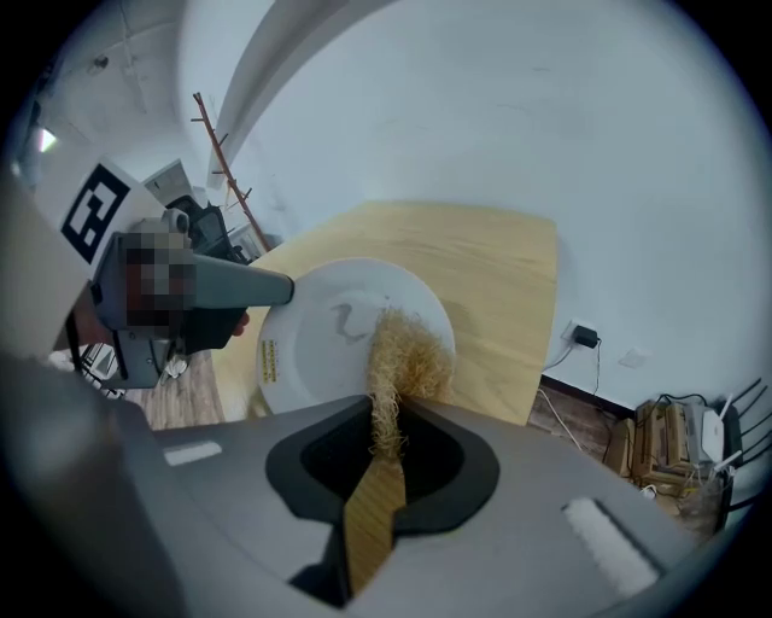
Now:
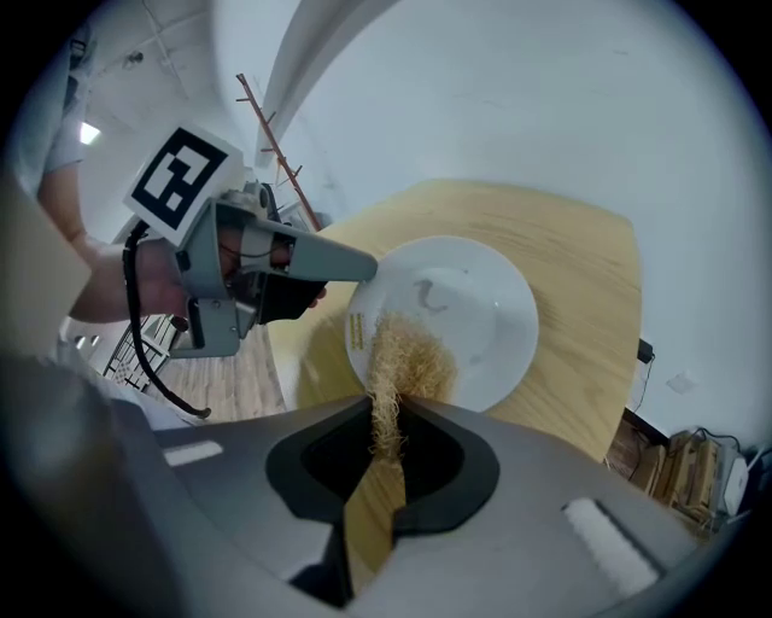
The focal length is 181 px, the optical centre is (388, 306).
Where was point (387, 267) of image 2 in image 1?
[302, 291]
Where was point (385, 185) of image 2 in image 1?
[329, 207]
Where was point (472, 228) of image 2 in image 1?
[394, 245]
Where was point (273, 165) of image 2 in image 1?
[223, 188]
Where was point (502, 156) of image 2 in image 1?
[430, 175]
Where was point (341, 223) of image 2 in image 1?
[282, 248]
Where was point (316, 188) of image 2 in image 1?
[266, 211]
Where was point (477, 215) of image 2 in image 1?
[401, 233]
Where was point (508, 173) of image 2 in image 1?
[437, 190]
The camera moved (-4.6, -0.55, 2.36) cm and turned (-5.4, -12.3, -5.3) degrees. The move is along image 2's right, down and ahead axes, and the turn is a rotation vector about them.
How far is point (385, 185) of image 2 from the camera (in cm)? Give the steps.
Match in image 1: (329, 207)
Lens distortion: too large to triangulate
Estimated depth ≈ 70.8 cm
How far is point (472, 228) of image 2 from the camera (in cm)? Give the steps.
Match in image 1: (394, 245)
Lens distortion: too large to triangulate
Estimated depth ≈ 25.2 cm
